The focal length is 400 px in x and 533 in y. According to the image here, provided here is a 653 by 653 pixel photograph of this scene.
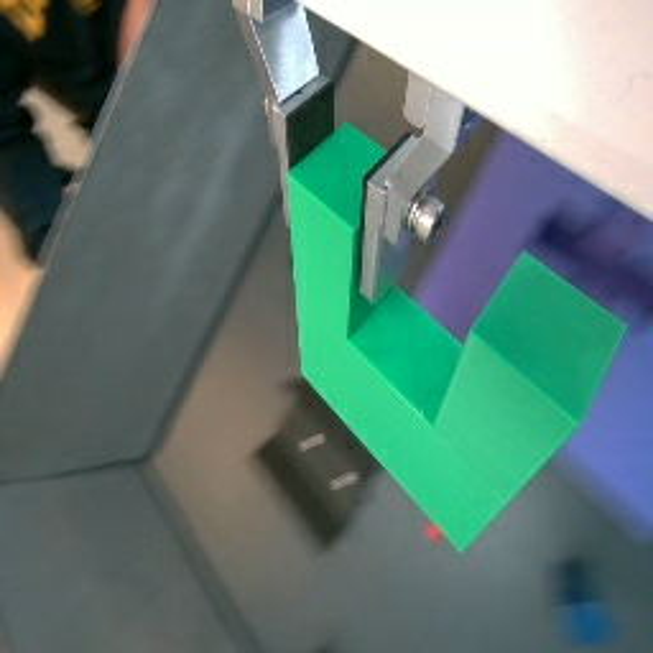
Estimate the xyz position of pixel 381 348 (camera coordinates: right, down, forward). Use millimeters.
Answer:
(24, 7, 155)

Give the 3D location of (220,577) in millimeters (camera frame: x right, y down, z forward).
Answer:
(-126, 241, 505)

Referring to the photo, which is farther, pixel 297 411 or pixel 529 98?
pixel 297 411

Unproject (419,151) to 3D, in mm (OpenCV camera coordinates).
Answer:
(27, -35, 106)

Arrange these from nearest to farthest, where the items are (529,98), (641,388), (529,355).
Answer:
(529,98)
(529,355)
(641,388)

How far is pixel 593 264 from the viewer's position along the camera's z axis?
33.3 cm

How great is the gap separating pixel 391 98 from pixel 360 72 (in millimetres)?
53

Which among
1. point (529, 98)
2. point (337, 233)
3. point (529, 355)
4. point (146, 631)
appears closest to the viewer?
point (529, 98)

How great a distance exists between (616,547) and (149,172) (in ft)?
1.86

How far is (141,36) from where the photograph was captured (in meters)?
0.46

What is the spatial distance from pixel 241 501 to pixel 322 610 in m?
0.14

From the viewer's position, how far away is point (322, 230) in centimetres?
13.4

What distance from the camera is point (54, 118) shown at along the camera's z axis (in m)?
1.12

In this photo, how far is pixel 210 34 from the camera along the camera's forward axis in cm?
47.1

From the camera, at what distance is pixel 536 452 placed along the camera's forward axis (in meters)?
0.11

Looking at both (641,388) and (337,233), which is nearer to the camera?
(337,233)

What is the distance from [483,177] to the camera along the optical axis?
369mm

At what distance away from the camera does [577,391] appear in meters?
0.10

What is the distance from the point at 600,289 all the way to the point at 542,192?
0.08 metres

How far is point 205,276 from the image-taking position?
1.741 feet

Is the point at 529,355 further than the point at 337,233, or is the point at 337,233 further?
the point at 337,233

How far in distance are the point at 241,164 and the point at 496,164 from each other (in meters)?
0.30

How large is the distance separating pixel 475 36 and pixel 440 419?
9.2 cm
